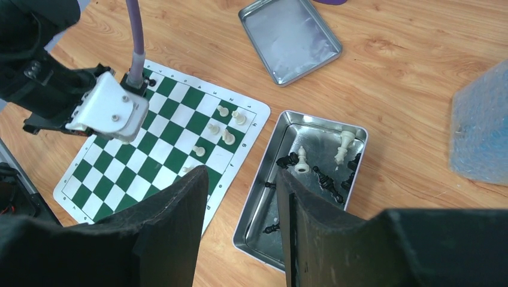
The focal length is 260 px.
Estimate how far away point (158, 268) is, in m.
0.07
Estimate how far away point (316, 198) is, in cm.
9.6
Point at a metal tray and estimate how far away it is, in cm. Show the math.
Pixel: (297, 45)
Endpoints: (257, 51), (320, 16)
Size in the image = √((320 - 257)² + (51 - 16)²) = 72 px
Physical size ≈ 12.2 cm
Distance from the camera = focal length × physical size / size in the image = 260 × 12.2 / 72 = 44.1 cm
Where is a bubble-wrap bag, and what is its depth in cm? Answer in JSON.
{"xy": [478, 131], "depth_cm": 25.0}
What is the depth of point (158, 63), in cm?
53.2
